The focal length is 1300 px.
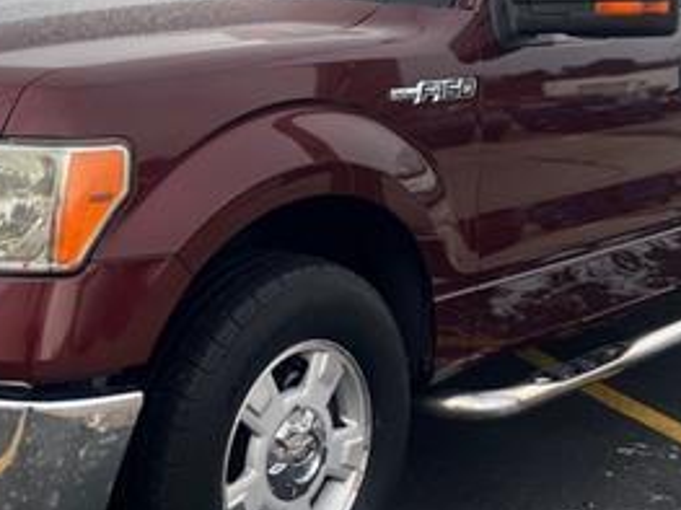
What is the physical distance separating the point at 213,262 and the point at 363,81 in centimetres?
56

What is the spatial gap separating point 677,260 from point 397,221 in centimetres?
153

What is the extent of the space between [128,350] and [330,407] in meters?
0.71

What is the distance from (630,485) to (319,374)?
1.44m

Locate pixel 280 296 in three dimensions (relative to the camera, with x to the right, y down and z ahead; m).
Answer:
(-0.13, 0.09, 2.75)

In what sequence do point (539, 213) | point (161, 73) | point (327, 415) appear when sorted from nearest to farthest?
1. point (161, 73)
2. point (327, 415)
3. point (539, 213)

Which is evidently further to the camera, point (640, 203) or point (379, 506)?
point (640, 203)

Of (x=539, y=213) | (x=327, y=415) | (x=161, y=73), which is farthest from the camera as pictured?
(x=539, y=213)

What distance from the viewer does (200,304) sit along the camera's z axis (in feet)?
8.83

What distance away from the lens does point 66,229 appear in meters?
2.37

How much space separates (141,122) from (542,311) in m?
1.59

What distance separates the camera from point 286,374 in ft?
9.60

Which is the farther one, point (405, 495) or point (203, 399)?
point (405, 495)

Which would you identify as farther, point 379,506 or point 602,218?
point 602,218

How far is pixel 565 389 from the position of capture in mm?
3645

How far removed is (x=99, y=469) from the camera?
2.48m

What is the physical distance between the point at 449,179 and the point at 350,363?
1.73 feet

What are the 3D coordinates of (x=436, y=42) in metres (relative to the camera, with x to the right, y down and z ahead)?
(0.23, -0.52, 3.18)

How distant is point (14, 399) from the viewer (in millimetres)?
2372

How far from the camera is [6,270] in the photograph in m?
2.36

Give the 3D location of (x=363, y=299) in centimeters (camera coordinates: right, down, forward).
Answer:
(5, 10, 297)

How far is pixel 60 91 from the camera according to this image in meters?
2.40

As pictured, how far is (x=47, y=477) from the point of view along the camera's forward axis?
7.95 ft
